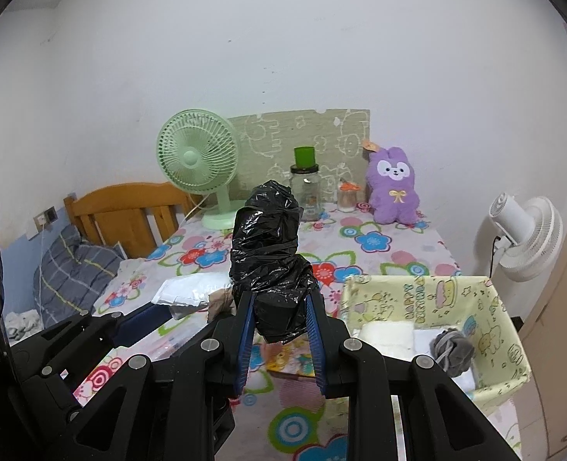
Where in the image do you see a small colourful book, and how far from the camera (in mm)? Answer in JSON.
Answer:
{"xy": [287, 363], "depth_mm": 246}

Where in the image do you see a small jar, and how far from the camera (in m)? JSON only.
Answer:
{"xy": [347, 198], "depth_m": 0.631}

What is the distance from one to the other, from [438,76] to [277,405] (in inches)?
32.67

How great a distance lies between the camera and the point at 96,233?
100.5 cm

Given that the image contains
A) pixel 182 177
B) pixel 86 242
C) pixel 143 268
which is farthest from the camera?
pixel 86 242

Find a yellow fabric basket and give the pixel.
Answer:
(503,322)

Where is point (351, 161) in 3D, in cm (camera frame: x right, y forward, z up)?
(19.9, 66.2, 20.2)

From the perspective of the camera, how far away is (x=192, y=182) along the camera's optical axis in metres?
0.540

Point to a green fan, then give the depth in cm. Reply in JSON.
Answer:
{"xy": [196, 159], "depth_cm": 50.2}

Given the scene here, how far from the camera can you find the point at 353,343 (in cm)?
7.6

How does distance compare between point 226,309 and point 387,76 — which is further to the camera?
point 387,76

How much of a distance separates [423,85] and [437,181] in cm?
29.5

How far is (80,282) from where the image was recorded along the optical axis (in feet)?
2.302

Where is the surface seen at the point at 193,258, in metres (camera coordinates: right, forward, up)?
(-0.204, 0.511, -0.063)

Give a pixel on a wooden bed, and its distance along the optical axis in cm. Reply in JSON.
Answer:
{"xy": [127, 213], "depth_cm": 87.6}

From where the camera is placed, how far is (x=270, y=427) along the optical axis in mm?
191

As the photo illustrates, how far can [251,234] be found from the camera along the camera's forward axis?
141 millimetres

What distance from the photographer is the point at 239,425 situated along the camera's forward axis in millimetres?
193

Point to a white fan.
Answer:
[522, 229]

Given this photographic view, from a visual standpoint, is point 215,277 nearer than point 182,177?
Yes

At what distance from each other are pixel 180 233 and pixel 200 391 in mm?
640

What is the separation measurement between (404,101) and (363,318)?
23.59 inches

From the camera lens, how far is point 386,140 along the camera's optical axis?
2.000 feet
